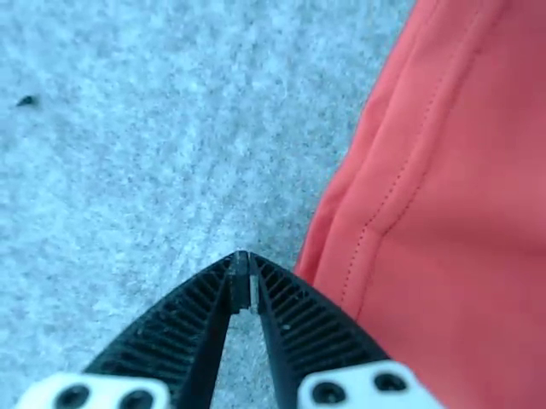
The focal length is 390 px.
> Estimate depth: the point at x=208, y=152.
about 12.9 cm
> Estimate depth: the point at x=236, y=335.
about 13.9 cm
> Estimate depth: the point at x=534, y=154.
about 12.3 cm
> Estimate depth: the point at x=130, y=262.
about 13.7 cm
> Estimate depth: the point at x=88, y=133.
about 13.0 cm
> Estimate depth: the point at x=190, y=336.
about 9.1 cm
